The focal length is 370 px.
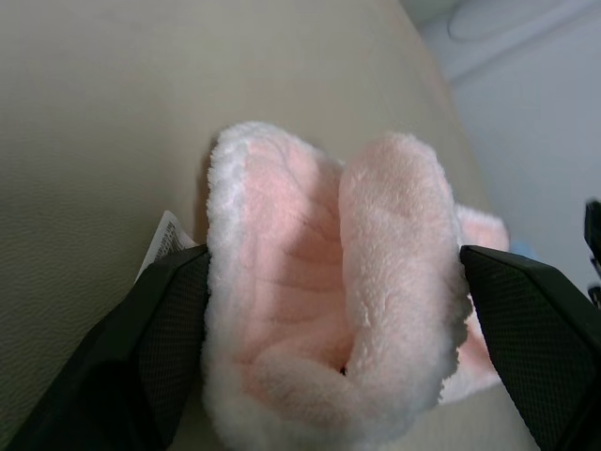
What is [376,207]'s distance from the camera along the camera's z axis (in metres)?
0.098

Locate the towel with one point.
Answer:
[329,301]

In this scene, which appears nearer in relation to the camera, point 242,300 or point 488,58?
point 242,300

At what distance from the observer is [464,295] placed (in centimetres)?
9.2

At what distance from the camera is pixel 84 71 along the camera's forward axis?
0.093 m

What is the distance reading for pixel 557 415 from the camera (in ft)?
0.212

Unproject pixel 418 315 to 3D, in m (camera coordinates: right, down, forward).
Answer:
(0.026, 0.019, 0.081)

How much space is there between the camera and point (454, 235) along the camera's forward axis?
0.098m

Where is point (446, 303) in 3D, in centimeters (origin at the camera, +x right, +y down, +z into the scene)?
(3.4, 1.8, 8.7)

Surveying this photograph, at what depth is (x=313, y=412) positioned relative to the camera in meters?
0.067

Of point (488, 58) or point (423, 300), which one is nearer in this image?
point (423, 300)

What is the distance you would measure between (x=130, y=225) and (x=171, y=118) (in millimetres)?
39

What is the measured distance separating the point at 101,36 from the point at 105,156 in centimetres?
3.8

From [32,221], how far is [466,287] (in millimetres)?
99

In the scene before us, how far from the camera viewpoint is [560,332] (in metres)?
0.064

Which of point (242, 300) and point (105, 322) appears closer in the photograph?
point (105, 322)

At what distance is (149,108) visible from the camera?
105 millimetres

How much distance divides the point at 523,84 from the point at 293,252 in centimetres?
92.5
